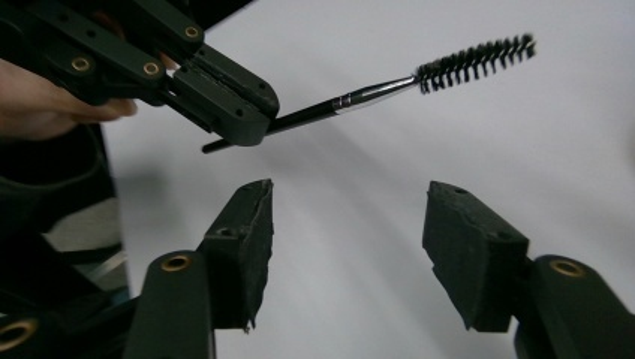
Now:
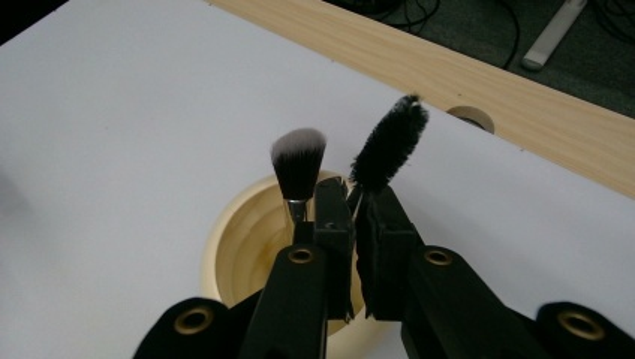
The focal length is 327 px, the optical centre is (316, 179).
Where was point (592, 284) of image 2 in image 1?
out of view
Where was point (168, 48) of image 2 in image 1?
out of view
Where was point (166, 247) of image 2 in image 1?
[468, 121]
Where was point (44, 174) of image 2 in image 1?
[308, 69]
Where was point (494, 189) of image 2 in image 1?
out of view
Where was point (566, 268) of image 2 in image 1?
out of view
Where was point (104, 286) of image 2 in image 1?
[387, 155]
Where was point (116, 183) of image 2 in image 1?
[388, 71]
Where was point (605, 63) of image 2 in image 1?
out of view
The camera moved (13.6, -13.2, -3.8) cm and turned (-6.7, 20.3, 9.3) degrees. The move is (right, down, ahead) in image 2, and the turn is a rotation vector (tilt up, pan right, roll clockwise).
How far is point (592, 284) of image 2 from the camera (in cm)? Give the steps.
Same point in image 1: out of view, so can't triangulate
Depth by eye ≈ 21.3 cm
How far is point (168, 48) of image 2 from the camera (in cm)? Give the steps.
Same point in image 1: out of view, so can't triangulate
Depth by eye ≈ 39.1 cm
